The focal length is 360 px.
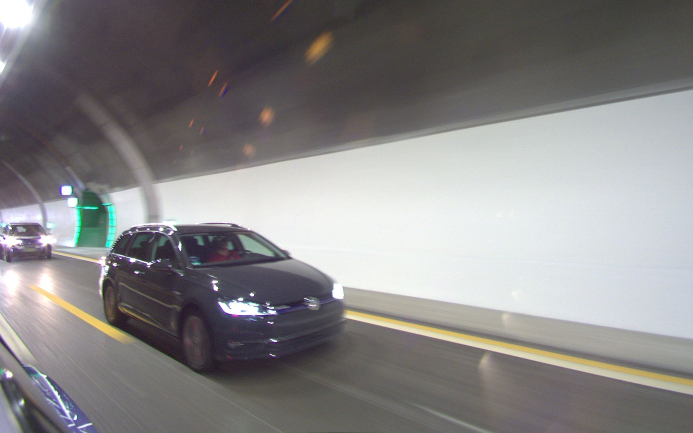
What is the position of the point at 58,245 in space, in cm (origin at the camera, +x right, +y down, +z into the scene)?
(-1961, 200, 2496)

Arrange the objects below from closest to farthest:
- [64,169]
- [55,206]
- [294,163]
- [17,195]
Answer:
[294,163] < [64,169] < [55,206] < [17,195]

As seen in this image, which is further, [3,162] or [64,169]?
[3,162]

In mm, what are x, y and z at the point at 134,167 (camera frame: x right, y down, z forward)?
(-8679, -1946, 15095)

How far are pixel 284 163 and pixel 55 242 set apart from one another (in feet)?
83.0

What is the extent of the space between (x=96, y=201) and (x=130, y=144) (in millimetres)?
10392

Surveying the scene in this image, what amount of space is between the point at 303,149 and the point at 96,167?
556 inches

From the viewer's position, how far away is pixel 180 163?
41.6ft

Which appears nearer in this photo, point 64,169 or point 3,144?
point 64,169

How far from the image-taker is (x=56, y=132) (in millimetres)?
17229

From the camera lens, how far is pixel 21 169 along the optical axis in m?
25.3

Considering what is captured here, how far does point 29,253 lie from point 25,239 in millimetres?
668

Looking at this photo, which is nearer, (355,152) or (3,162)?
(355,152)

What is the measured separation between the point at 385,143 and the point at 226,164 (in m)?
5.76

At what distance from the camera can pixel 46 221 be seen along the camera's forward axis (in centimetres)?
2819

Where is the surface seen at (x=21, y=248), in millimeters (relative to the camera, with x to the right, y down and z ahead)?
(-14184, 1442, 15989)

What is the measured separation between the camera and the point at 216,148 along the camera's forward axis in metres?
11.0

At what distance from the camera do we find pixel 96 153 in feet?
53.9

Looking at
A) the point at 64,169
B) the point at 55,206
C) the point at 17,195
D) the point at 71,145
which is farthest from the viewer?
the point at 17,195

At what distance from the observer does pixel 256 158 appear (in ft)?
32.9

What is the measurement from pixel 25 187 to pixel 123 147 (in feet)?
69.2

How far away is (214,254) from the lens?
6145mm

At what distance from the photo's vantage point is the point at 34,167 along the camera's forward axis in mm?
23217
